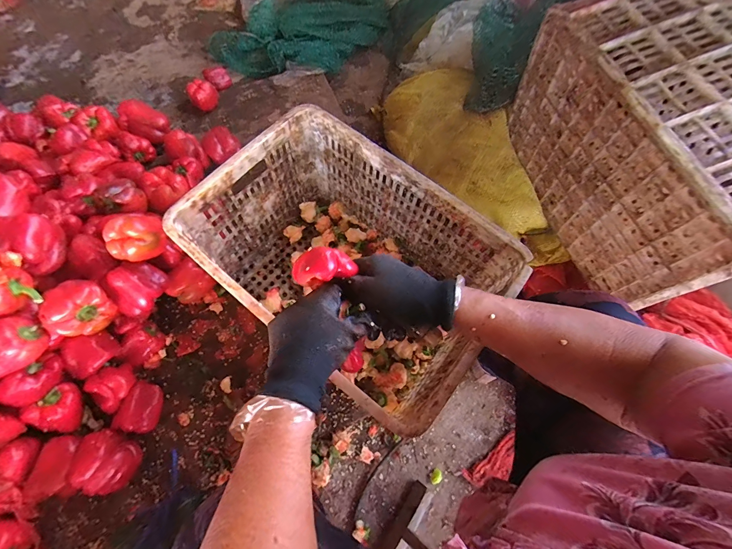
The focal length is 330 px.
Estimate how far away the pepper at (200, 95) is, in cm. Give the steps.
Endpoints: (203, 79), (203, 112)
Physical size ≈ 9.5 cm
Size in pixels = 112 − 79 = 33 px
Depth = focal length × physical size ÷ size in pixels = 330 × 9.5 ÷ 33 = 95.0 cm
